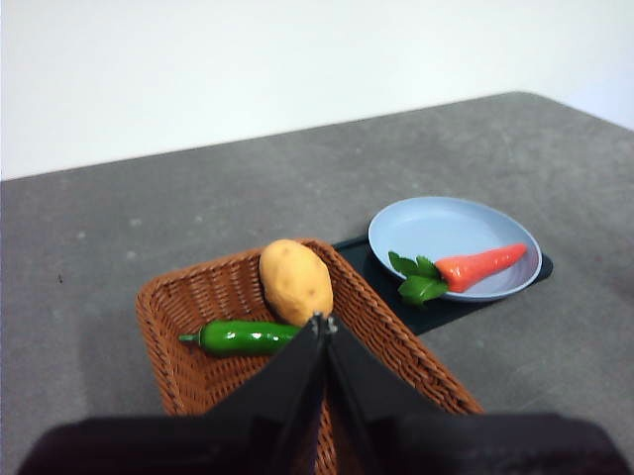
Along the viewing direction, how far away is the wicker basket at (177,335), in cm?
Somewhere near 40.1 centimetres.

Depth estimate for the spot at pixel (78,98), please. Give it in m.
It's 0.654 metres away.

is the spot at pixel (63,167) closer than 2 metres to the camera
Yes.

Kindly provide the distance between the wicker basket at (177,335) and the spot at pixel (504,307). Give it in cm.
Best guess: 34.0 centimetres.

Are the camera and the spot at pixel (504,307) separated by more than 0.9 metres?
No.

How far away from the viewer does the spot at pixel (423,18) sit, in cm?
87.8 centimetres, roughly.

